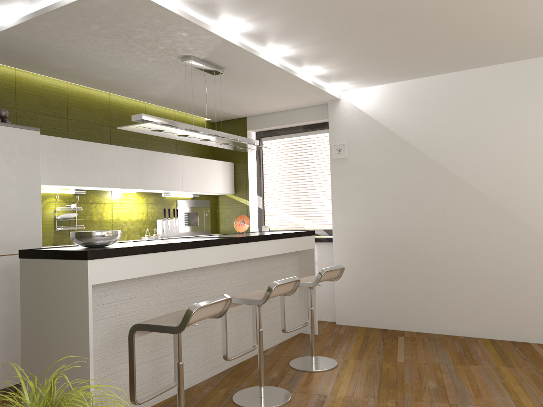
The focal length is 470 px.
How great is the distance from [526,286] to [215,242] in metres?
3.10

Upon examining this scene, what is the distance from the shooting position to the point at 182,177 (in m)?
5.55

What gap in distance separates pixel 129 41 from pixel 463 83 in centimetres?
334

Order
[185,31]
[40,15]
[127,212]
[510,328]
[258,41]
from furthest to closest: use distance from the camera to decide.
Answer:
[127,212], [510,328], [258,41], [185,31], [40,15]

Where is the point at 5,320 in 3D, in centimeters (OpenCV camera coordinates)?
(-202, 89, 357)

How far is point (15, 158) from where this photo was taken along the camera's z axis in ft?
12.1

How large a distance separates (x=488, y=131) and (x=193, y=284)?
3291 millimetres

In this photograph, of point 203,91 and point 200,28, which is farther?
point 203,91

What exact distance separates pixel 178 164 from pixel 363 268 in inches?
97.1

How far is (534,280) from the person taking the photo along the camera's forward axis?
4532 millimetres

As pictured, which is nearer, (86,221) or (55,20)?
(55,20)

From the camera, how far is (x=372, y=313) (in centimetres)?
535

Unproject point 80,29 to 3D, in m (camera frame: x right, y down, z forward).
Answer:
(-1.36, -1.24, 3.35)

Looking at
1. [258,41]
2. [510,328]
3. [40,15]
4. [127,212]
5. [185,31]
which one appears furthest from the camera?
[127,212]

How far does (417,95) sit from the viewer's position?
5121 millimetres

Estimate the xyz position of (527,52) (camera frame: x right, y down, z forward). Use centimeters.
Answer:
(238, -141, 438)

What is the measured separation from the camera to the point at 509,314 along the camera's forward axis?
183 inches

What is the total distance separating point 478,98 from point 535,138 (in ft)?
2.23

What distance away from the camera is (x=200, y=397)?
3406 mm

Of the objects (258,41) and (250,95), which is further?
(250,95)

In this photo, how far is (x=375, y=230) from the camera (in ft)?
17.5

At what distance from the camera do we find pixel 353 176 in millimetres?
5483

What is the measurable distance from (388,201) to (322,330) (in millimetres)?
1631
